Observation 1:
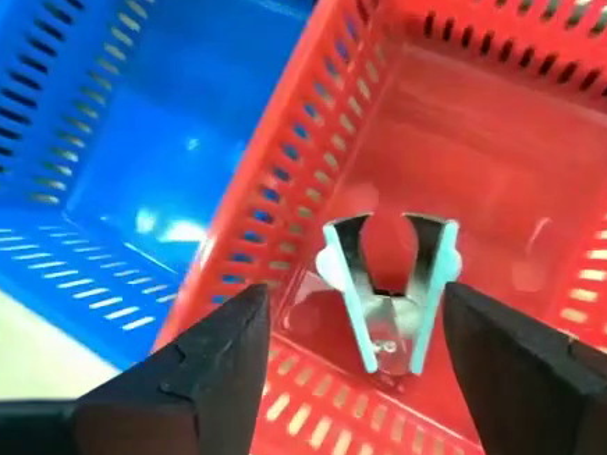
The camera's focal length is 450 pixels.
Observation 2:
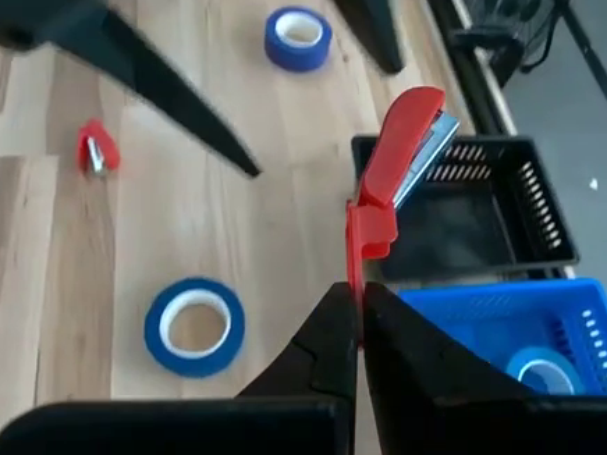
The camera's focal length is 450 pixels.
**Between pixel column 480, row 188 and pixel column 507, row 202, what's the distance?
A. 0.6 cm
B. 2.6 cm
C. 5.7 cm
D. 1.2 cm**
B. 2.6 cm

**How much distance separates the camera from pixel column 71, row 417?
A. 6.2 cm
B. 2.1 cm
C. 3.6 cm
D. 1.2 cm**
C. 3.6 cm

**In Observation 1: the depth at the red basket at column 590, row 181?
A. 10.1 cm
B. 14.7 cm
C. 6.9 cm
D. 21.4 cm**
B. 14.7 cm

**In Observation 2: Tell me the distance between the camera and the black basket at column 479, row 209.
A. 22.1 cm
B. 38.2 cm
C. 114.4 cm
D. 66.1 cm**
B. 38.2 cm

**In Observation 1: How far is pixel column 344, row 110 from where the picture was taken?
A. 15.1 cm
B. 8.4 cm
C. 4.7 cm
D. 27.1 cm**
A. 15.1 cm

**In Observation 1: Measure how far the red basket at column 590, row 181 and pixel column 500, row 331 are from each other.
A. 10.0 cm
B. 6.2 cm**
A. 10.0 cm

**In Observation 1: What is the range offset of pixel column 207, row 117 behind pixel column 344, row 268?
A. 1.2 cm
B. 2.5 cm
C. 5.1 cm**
C. 5.1 cm

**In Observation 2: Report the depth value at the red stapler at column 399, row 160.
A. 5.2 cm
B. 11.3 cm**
B. 11.3 cm

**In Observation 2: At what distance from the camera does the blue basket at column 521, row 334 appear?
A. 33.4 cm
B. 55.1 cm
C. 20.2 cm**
A. 33.4 cm

